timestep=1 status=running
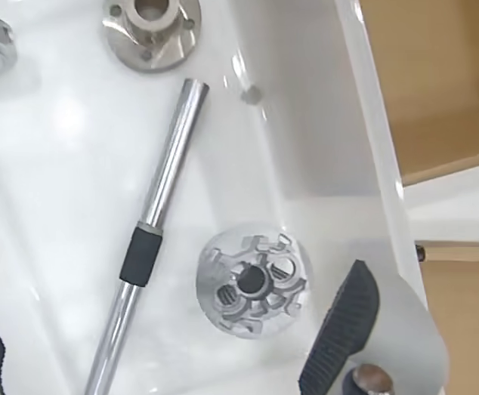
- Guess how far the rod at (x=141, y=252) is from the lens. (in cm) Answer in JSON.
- {"value_cm": 20.5}
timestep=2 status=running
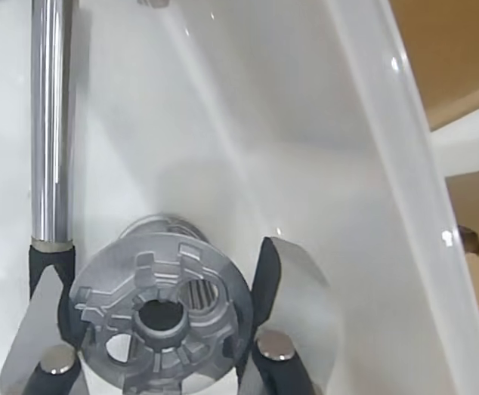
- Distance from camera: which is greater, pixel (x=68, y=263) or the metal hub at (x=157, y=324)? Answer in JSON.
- {"value": "pixel (x=68, y=263)"}
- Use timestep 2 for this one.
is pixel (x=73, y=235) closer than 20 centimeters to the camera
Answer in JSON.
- {"value": true}
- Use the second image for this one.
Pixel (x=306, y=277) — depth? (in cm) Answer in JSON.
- {"value_cm": 10.1}
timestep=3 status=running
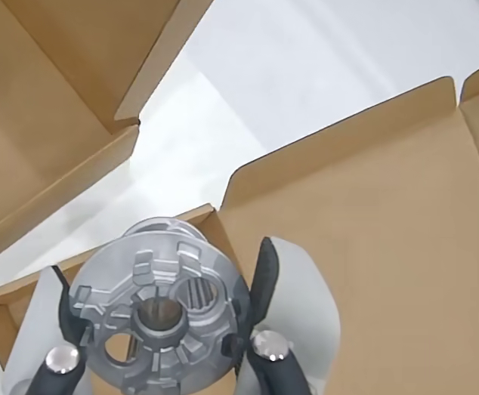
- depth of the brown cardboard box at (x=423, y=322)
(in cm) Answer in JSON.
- {"value_cm": 29.6}
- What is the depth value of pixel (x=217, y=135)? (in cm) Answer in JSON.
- {"value_cm": 41.5}
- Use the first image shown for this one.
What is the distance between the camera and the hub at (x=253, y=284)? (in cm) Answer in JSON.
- {"value_cm": 16.4}
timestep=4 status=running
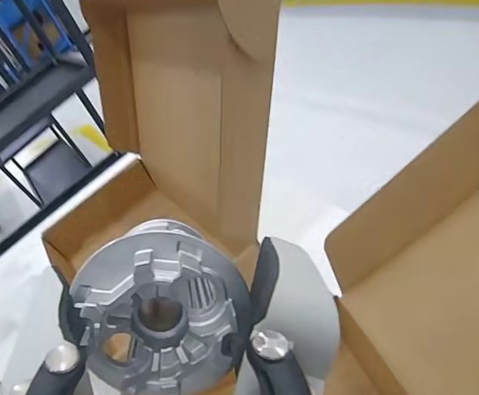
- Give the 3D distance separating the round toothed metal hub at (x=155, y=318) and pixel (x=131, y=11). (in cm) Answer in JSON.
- {"value_cm": 48.2}
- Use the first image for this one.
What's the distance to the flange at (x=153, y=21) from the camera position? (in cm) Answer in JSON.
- {"value_cm": 20.9}
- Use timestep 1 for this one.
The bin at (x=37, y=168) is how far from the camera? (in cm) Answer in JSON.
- {"value_cm": 20.8}
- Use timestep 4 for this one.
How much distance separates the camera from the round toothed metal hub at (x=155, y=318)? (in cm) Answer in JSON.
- {"value_cm": 10.3}
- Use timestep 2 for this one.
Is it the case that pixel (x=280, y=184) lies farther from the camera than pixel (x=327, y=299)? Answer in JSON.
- {"value": true}
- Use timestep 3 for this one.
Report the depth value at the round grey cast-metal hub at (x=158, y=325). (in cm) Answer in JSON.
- {"value_cm": 10.2}
